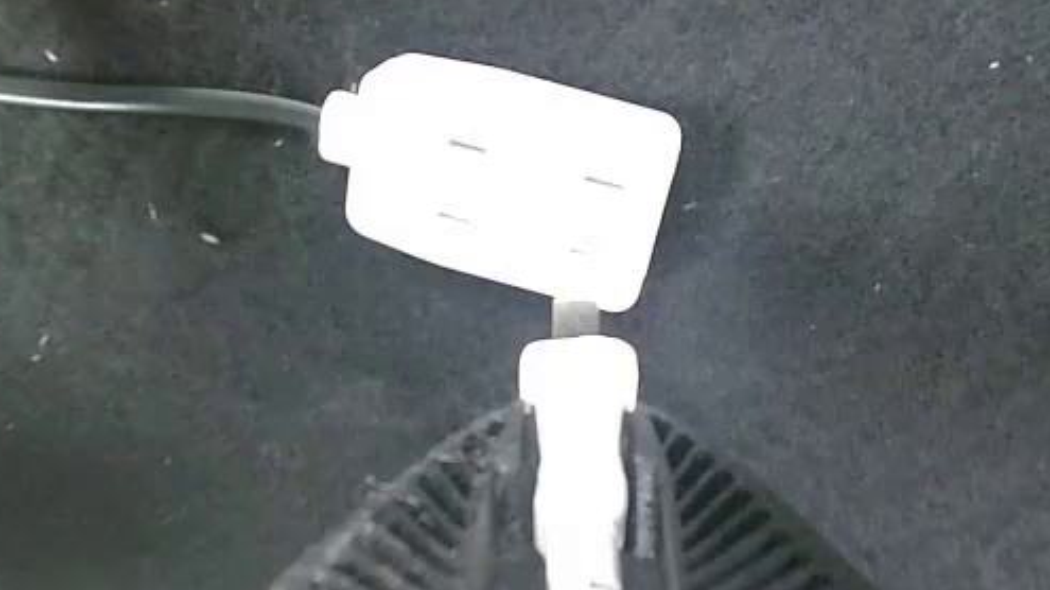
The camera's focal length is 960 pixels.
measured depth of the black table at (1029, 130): 0.157 metres
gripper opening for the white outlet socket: 0.033 metres
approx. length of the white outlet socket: 0.055 metres
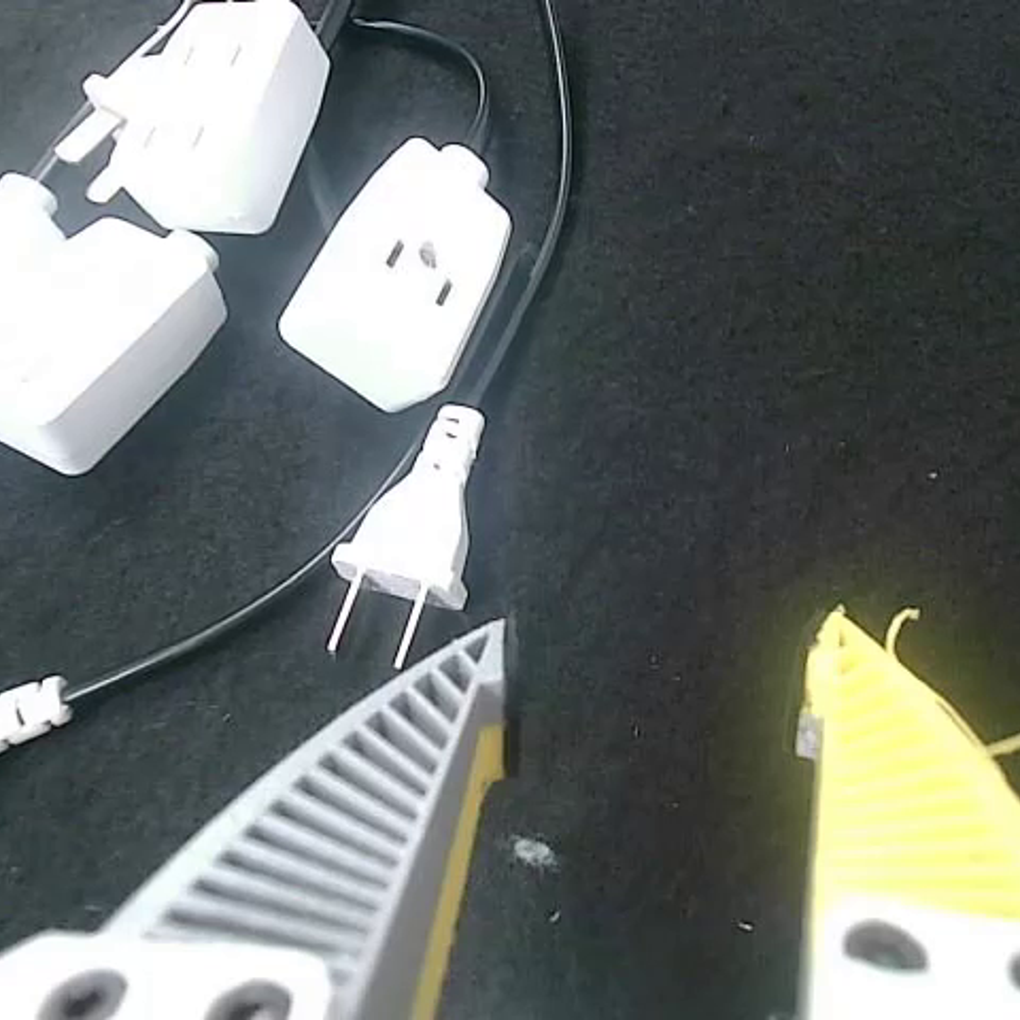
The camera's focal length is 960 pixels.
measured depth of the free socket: 0.184 metres
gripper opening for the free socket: 0.032 metres
